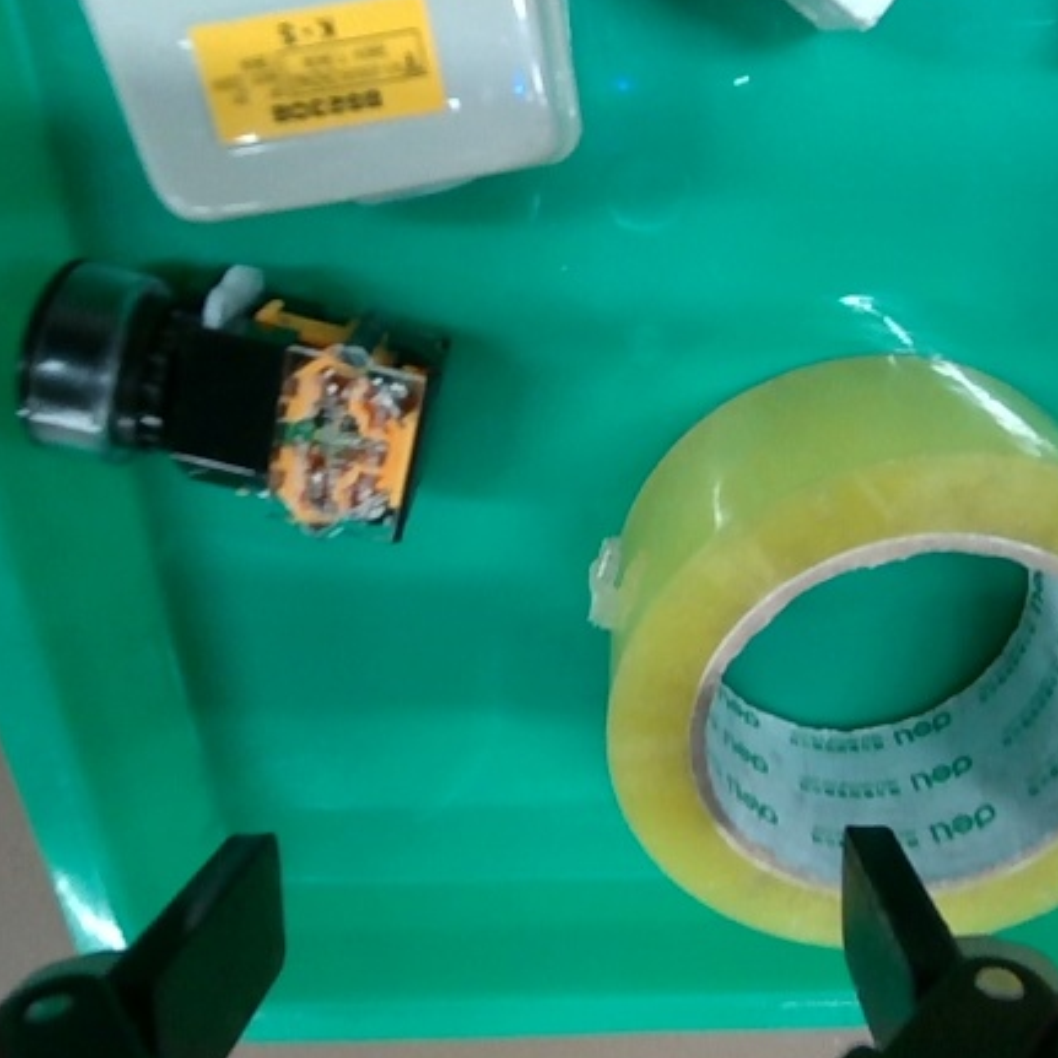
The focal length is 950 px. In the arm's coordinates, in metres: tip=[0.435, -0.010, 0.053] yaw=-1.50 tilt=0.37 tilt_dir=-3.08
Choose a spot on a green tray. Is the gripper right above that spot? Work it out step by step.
Green tray: at (992, 185)
Where the gripper would land: (579, 651)
Offset right in the image ≈ 0.080 m
Offset up in the image ≈ 0.100 m
Image right, in the arm's axes = (cos(yaw), sin(yaw)) = (cos(-1.50), sin(-1.50)) = (0.071, -0.997)
Image up, in the arm's axes = (-sin(yaw), cos(yaw)) = (0.997, 0.071)
Move = offset right × image right + offset up × image up = 0.080 × (0.071, -0.997) + 0.100 × (0.997, 0.071) = (0.105, -0.073) m
Goal = tip + move = (0.435, -0.010) + (0.105, -0.073) = (0.540, -0.083) m
Length of the move = √(0.105² + (-0.073)²) = 0.128 m
Lined up (within 0.02 m)? 0.128 ≥ 0.02, so no
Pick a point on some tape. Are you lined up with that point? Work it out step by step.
Tape: at (1029, 784)
Where the gripper would land: (579, 651)
Offset right in the image ≈ 0.093 m
Offset up in the image ≈ -0.014 m
Image right, in the arm's axes = (cos(yaw), sin(yaw)) = (cos(-1.50), sin(-1.50)) = (0.071, -0.997)
Image up, in the arm's axes = (-sin(yaw), cos(yaw)) = (0.997, 0.071)
Move = offset right × image right + offset up × image up = 0.093 × (0.071, -0.997) + (-0.014) × (0.997, 0.071) = (-0.007, -0.094) m
Goal = tip + move = (0.435, -0.010) + (-0.007, -0.094) = (0.428, -0.104) m
Length of the move = √((-0.007)² + (-0.094)²) = 0.094 m
Lined up (within 0.02 m)? 0.094 ≥ 0.02, so no
